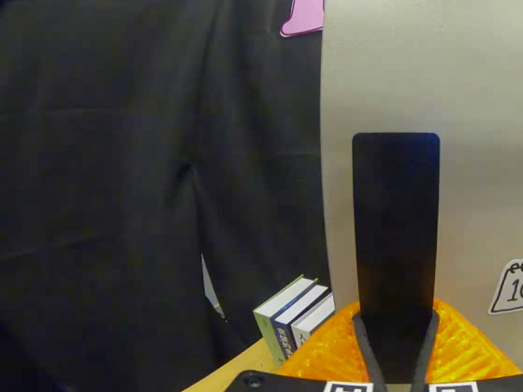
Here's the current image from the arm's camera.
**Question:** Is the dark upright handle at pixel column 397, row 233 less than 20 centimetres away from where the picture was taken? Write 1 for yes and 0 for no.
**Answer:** 1

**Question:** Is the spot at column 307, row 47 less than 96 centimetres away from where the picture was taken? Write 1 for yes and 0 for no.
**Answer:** 1

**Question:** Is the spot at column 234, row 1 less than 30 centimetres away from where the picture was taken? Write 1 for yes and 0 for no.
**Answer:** 0

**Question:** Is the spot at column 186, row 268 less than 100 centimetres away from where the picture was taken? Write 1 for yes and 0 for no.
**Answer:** 1

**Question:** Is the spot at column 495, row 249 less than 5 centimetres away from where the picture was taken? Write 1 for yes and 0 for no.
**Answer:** 0

